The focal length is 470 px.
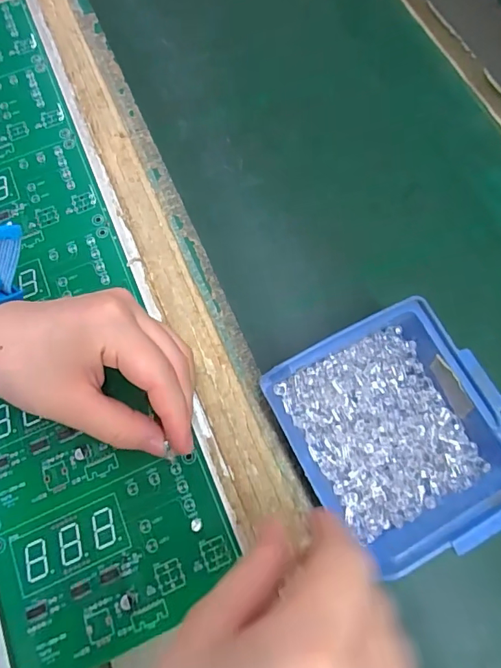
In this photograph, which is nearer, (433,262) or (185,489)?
(185,489)

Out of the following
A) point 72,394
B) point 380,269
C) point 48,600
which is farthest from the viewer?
point 380,269

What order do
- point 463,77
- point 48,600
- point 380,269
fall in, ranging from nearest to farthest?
point 48,600, point 380,269, point 463,77

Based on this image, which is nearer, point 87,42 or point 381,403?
point 381,403

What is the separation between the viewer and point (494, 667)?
0.27 meters

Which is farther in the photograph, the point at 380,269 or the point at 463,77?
the point at 463,77

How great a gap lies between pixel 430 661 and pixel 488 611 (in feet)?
0.13

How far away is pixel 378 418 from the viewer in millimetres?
273

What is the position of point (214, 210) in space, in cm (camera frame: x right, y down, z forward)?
(-2.5, -8.4, 30.7)

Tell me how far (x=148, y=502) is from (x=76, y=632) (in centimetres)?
7.0

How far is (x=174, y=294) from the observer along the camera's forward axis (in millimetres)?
293

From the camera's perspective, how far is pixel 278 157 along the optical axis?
0.32 metres

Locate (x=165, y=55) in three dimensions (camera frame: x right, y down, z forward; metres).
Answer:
(-0.067, -0.221, 0.339)

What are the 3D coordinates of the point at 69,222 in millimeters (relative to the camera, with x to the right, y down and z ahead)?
(-127, -79, 312)

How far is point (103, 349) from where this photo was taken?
0.22 meters

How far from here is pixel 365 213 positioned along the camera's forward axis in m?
0.32

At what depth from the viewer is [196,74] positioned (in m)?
0.33

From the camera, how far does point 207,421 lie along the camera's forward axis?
0.28 meters

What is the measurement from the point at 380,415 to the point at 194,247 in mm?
148

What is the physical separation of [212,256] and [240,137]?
0.09 m

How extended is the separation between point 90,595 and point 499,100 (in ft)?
1.33

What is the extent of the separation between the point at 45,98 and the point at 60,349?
230 mm

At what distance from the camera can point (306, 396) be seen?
0.27 m
